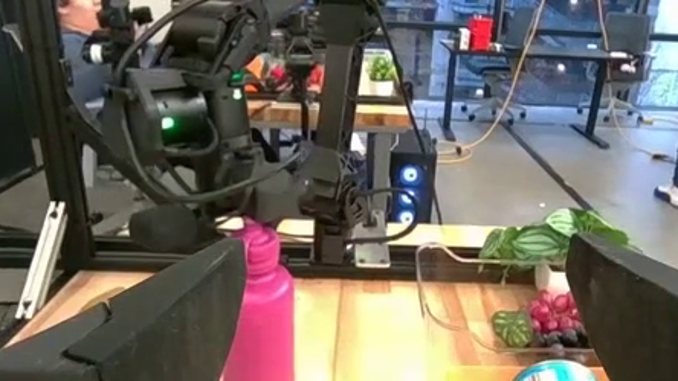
Range to pixel (x=463, y=66)? (Unit: feet) No need to be exact. Format: JSON
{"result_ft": 14}
I want to know how far pixel (x=561, y=137) is from the camera. (Unit: feet) No need to be exact. Format: JSON
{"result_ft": 15}
Looking at this photo, is pixel (x=599, y=209) or pixel (x=326, y=105) farther from where the picture was taken? Format: JSON
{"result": "pixel (x=599, y=209)"}
If I'm looking through this camera, how far away is pixel (x=509, y=145)? (Unit: feet) No need to be exact. Format: JSON
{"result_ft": 14}
Any idea how far pixel (x=561, y=137) is from pixel (x=509, y=145)? (Unit: feet) No need to be exact. Format: JSON
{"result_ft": 2}
Find the distance between pixel (x=313, y=113) and pixel (x=326, y=105). (Unit: feet) No need to be exact. Format: JSON
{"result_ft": 3}
Pixel (x=312, y=209) further away than pixel (x=313, y=113)? Format: JSON
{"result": false}
